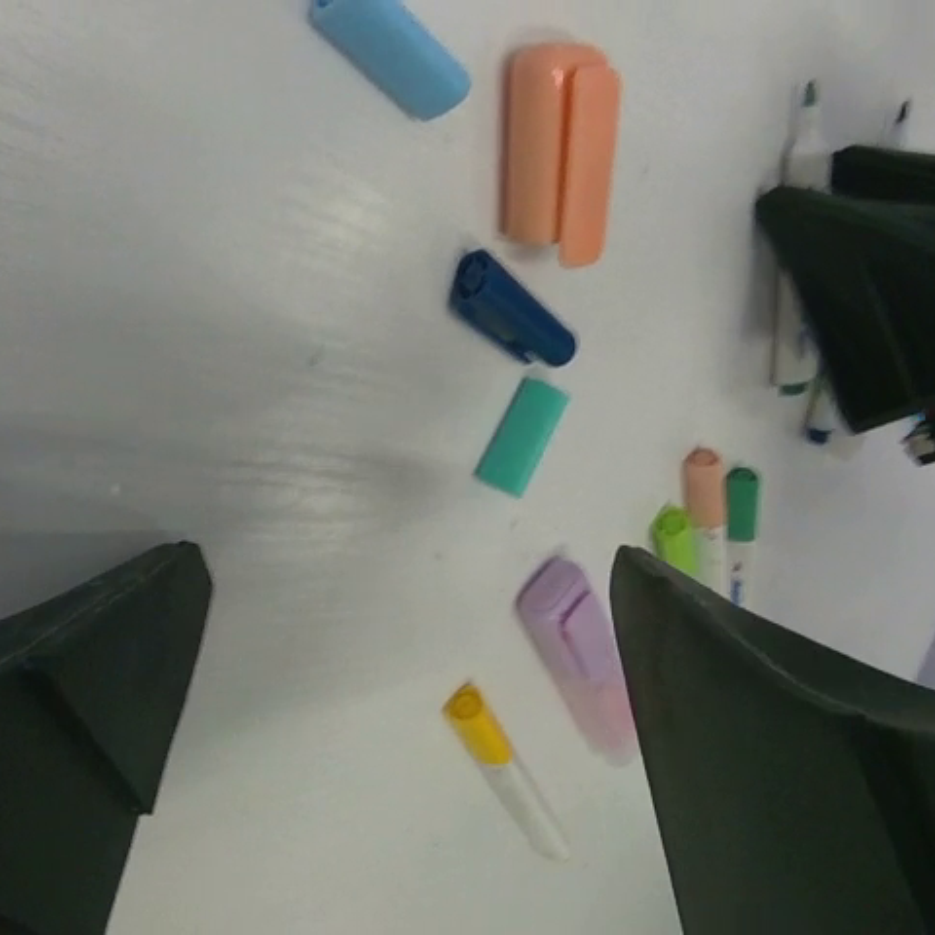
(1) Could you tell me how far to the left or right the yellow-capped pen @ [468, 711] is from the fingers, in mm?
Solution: right 17
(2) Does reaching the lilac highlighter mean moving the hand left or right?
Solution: right
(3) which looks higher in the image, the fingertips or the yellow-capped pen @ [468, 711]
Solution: the fingertips
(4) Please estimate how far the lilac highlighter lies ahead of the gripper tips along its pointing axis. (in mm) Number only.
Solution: 28
